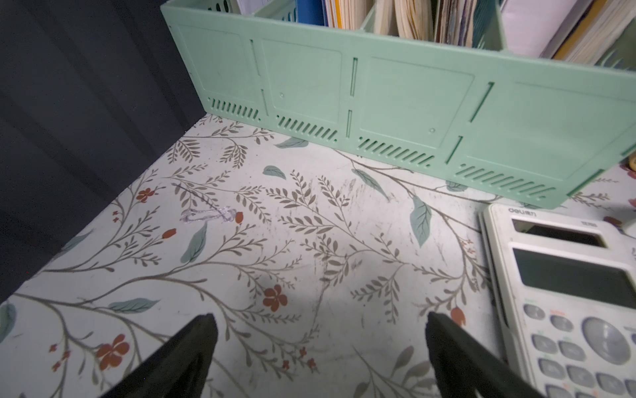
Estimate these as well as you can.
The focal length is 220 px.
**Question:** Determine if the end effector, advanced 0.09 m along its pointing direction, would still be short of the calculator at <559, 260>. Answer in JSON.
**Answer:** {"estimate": false}

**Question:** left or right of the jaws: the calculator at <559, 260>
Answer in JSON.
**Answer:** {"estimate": "right"}

